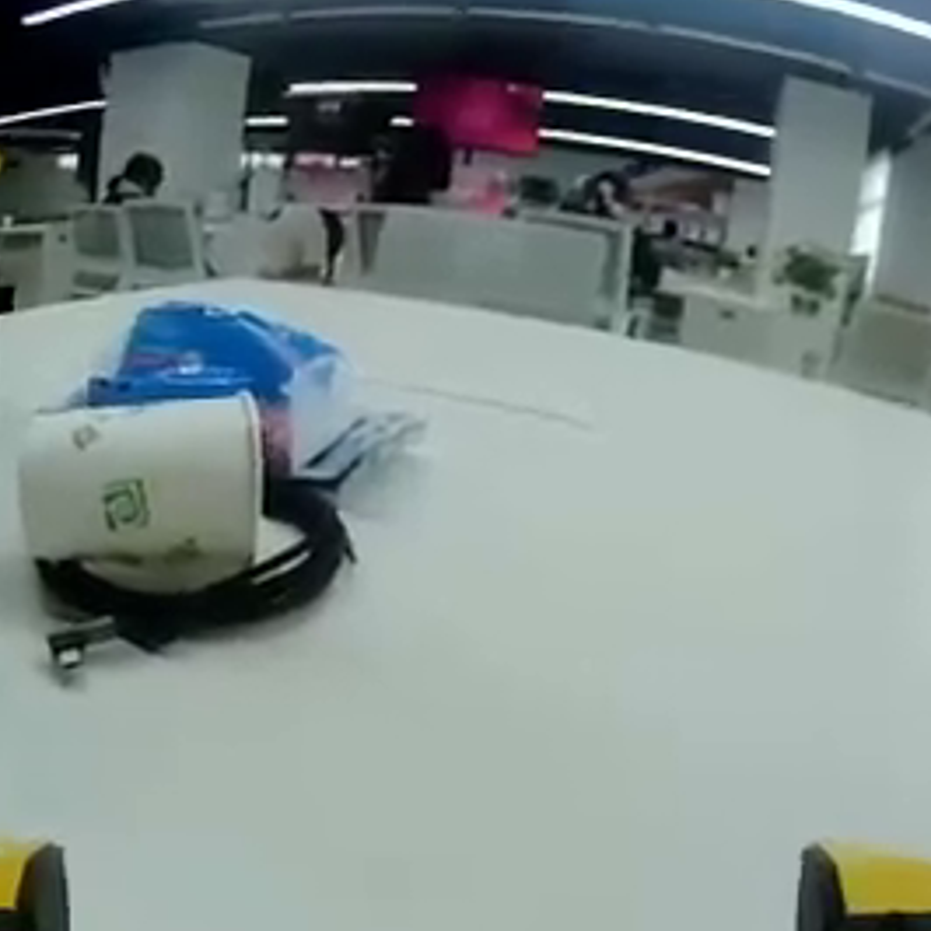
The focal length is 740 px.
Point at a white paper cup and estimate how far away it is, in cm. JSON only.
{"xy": [152, 481], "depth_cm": 24.5}
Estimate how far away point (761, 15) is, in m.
3.29
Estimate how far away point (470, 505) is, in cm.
39.1
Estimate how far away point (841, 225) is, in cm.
406.1
